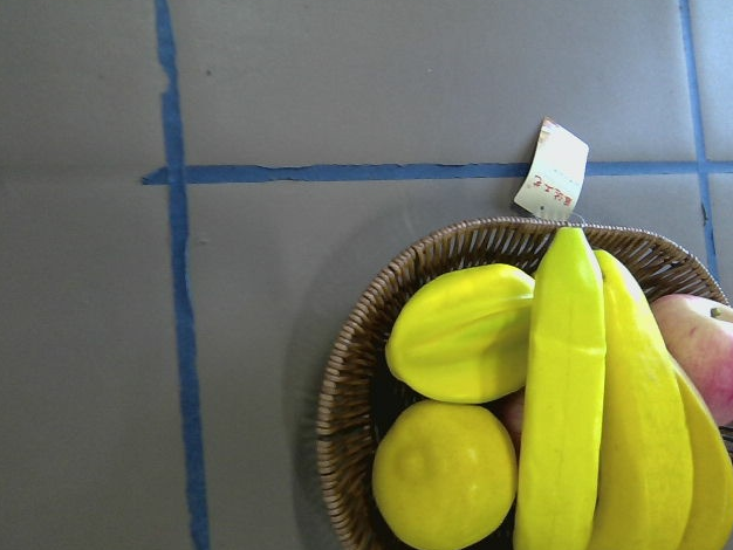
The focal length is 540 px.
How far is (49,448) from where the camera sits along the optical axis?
0.266m

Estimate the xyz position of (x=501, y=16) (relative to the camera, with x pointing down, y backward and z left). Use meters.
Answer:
(-0.179, -0.374, -0.094)

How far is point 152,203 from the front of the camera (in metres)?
0.288

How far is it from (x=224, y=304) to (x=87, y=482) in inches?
4.33

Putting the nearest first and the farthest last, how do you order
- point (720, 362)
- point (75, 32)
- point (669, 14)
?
point (75, 32) < point (720, 362) < point (669, 14)

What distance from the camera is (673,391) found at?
26.6cm

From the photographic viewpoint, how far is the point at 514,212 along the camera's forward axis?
0.369 metres

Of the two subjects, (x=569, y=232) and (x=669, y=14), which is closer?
(x=569, y=232)

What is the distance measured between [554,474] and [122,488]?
21.3 cm

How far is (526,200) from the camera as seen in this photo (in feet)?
1.195

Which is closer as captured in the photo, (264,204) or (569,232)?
(569,232)

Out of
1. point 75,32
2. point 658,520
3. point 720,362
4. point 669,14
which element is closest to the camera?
point 658,520

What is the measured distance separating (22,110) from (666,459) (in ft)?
1.174

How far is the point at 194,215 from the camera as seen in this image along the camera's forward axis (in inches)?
11.62

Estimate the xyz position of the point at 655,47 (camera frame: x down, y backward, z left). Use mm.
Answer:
(-180, -424, -228)

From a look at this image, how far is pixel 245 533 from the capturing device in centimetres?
29.6

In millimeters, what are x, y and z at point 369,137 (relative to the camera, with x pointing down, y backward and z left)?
(-85, -334, -2)

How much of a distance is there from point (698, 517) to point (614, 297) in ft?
0.378

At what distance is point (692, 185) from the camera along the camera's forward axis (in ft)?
1.410

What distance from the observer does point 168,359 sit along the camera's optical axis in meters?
0.287

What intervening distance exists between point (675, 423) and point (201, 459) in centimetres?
24.1

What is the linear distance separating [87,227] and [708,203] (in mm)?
450

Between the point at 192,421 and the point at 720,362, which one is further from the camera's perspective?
the point at 720,362
